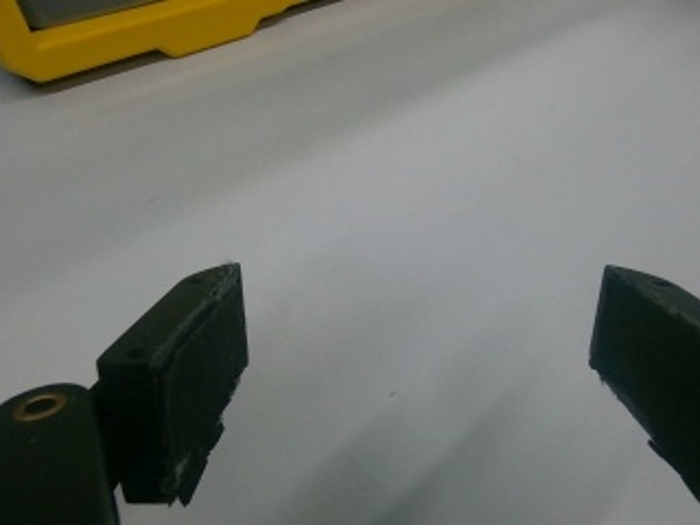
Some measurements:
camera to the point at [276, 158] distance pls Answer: 220 millimetres.
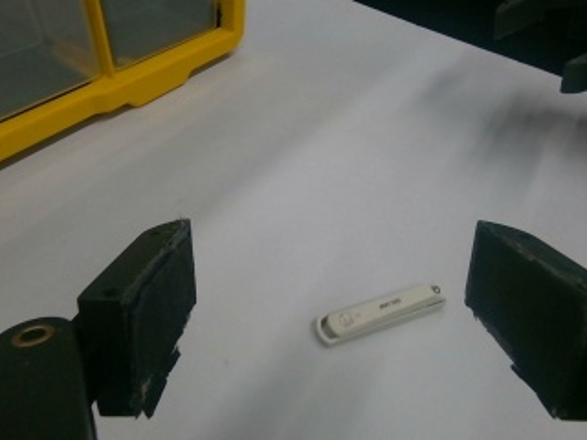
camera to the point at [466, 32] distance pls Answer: 510 millimetres.
